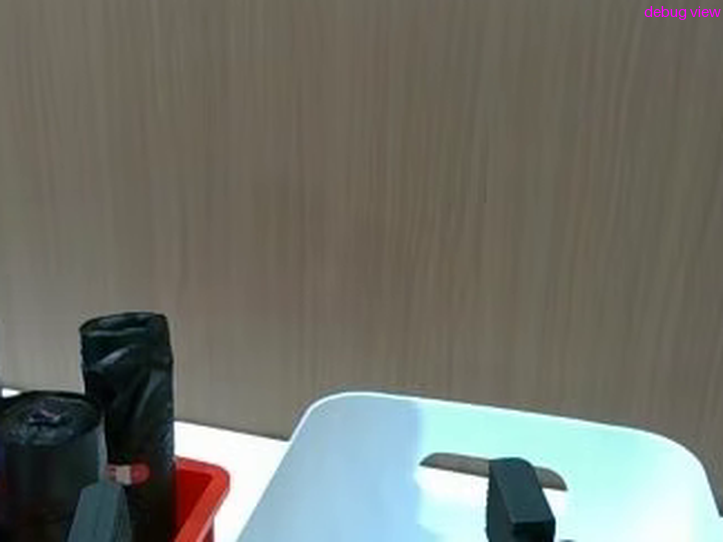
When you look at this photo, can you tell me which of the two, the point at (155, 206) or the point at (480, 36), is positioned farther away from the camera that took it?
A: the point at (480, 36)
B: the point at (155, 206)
B
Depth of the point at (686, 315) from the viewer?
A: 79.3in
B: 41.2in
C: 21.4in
C
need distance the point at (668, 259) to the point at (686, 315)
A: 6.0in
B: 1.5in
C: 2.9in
B
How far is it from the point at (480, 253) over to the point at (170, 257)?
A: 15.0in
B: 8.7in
B
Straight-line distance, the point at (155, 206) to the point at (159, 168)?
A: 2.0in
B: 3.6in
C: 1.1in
C
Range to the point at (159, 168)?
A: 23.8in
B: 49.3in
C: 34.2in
A
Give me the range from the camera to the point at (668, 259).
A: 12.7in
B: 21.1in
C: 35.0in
B
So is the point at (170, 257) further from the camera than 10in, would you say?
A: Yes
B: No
A
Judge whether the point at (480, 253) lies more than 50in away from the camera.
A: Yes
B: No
B
